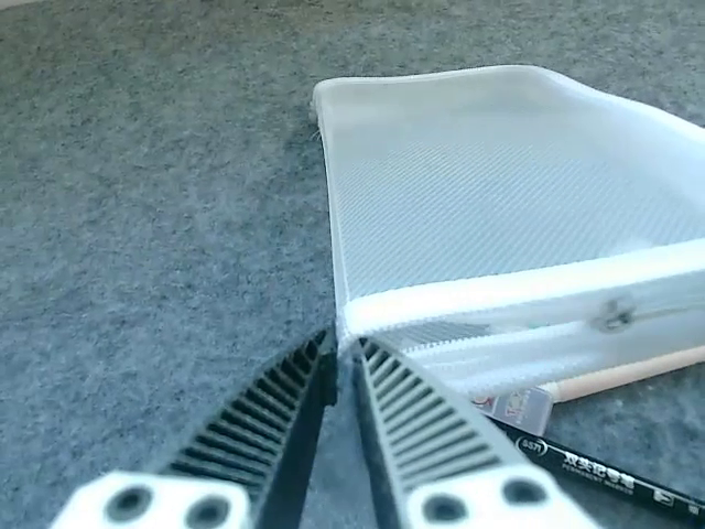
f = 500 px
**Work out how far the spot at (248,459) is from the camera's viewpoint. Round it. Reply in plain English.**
3 in, roughly.

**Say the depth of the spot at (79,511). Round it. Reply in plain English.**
Its depth is about 3 in.

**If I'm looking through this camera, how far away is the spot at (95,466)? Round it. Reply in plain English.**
The camera is 8 in from the spot at (95,466).

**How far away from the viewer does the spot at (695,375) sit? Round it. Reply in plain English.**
It's 8 in away.

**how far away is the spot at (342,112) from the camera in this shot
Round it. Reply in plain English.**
11 in.

